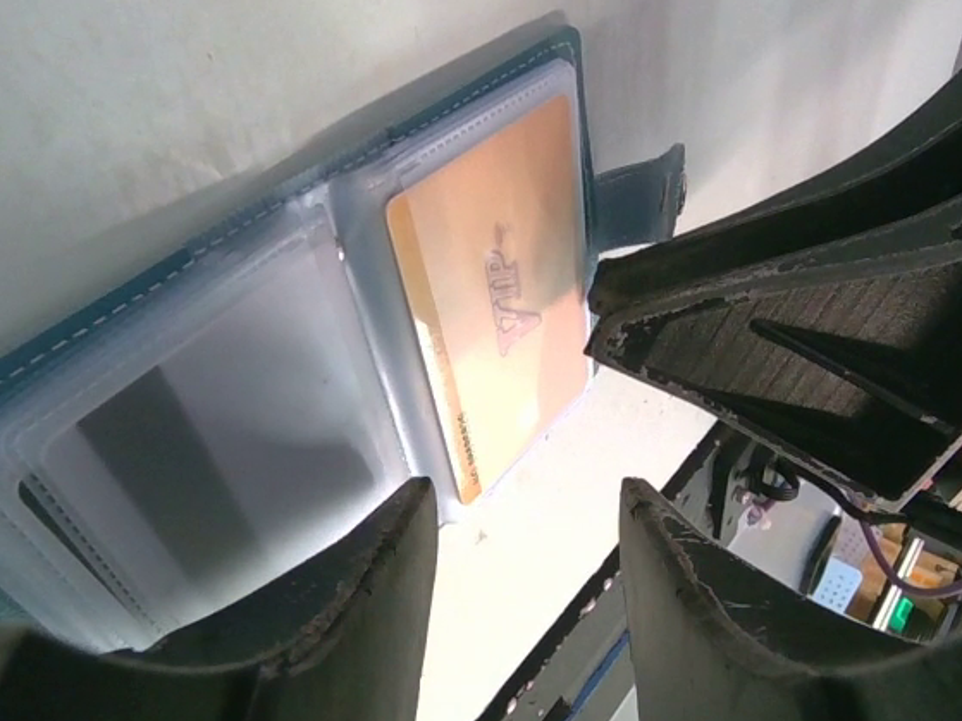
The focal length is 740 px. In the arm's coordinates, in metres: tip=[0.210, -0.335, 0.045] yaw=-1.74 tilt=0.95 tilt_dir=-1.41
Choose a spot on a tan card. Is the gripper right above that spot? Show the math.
Tan card: pixel (486, 236)
Going straight down, the gripper lands at: (428, 441)
Gap right in the picture ≈ 0.021 m
Gap up in the picture ≈ 0.040 m
Picture right, in the arm's axes = (cos(yaw), sin(yaw)) = (cos(-1.74), sin(-1.74)) = (-0.168, -0.986)
Picture up, in the arm's axes = (-sin(yaw), cos(yaw)) = (0.986, -0.168)
Move = gap right × picture right + gap up × picture up = 0.021 × (-0.168, -0.986) + 0.040 × (0.986, -0.168) = (0.036, -0.027) m
Target = tip + move = (0.210, -0.335) + (0.036, -0.027) = (0.246, -0.362) m
Distance to move = √(0.036² + (-0.027)²) = 0.045 m
Lined up (within 0.02 m)? 0.045 ≥ 0.02, so no
